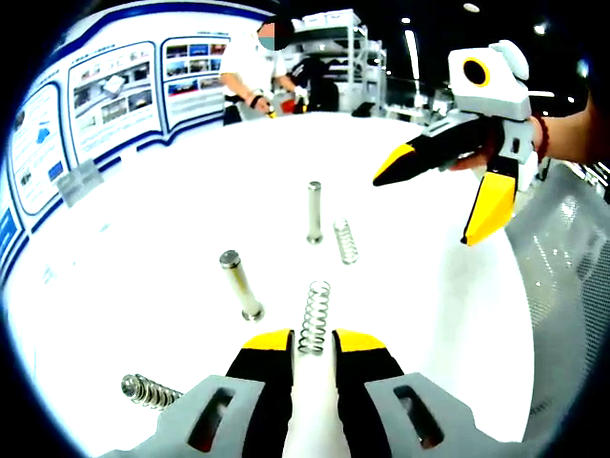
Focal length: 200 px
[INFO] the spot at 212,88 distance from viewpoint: 1687 millimetres
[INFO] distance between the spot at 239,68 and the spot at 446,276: 1424 millimetres
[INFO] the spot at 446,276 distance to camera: 151 millimetres
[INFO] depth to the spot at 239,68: 890 millimetres
